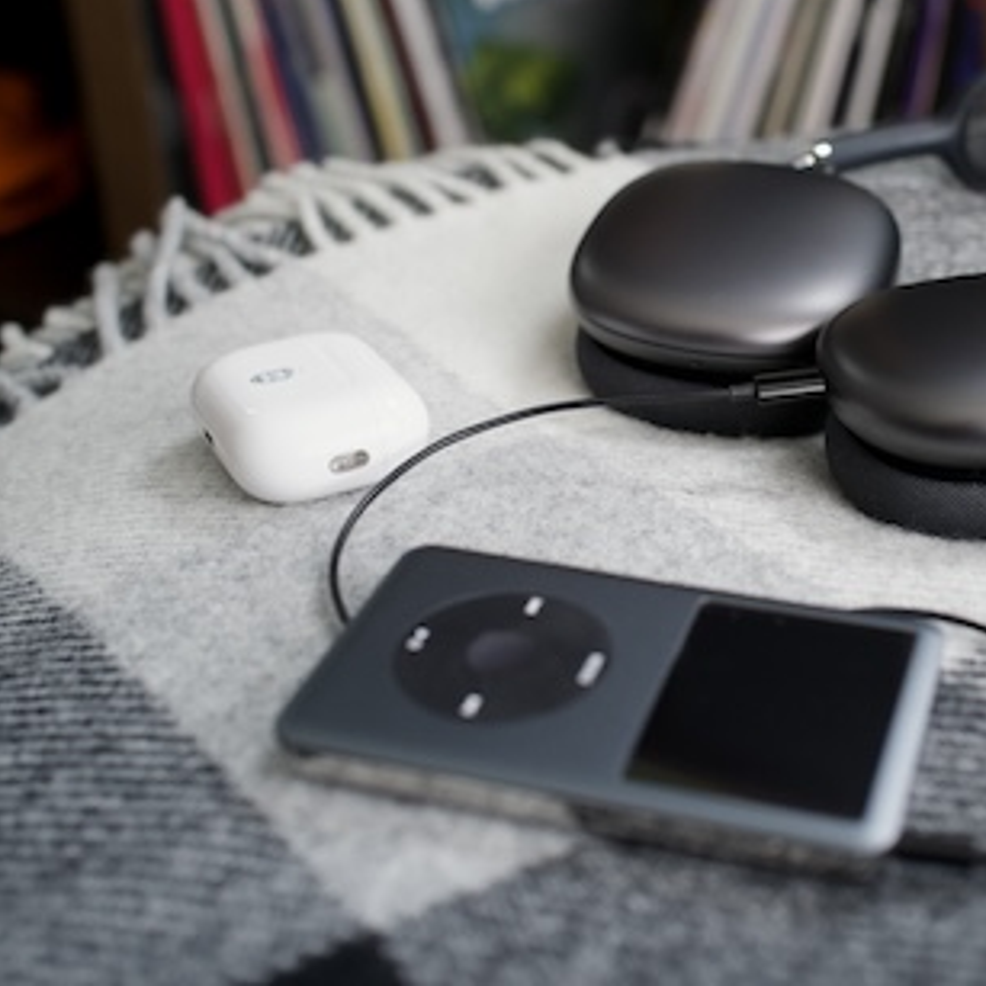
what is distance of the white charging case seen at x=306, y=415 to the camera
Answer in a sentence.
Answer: From where the picture was taken, the white charging case seen at x=306, y=415 is about 23.2 inches away.
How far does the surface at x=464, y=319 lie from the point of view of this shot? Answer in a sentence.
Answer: The surface at x=464, y=319 appears at a camera distance of 26.1 inches.
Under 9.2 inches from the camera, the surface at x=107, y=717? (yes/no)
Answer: No.
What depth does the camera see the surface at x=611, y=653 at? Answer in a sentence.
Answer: The surface at x=611, y=653 is at a depth of 20.8 inches.
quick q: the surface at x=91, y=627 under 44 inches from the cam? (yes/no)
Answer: Yes.
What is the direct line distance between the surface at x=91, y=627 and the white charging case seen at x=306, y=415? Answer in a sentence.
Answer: As the crow flies, the surface at x=91, y=627 to the white charging case seen at x=306, y=415 is 2.5 inches.
